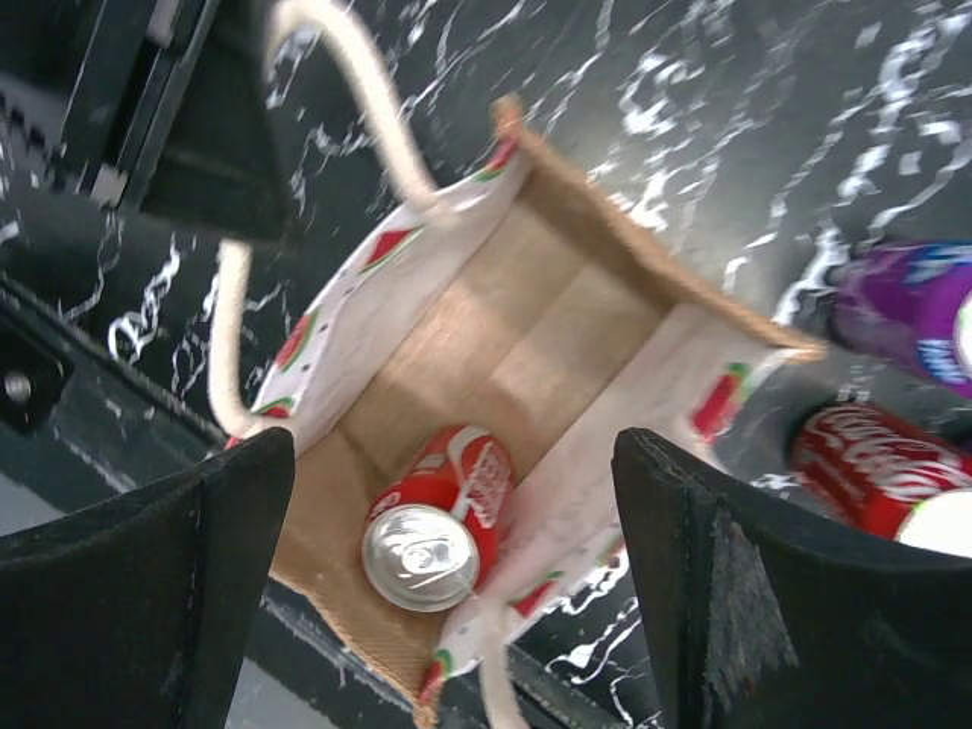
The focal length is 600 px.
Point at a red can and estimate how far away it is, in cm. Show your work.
Pixel: (433, 530)
Opposite edges: (400, 480), (492, 565)
Size in the image = sqrt((492 - 400)**2 + (565 - 480)**2) = 125 px
Physical size ~ 5.9 cm
Distance from the camera = focal length * physical size / size in the image = 600 * 5.9 / 125 = 28.3 cm
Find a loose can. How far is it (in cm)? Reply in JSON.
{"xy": [864, 473], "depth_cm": 27.1}
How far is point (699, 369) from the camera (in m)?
0.243
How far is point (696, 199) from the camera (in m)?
0.330
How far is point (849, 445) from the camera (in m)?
0.295
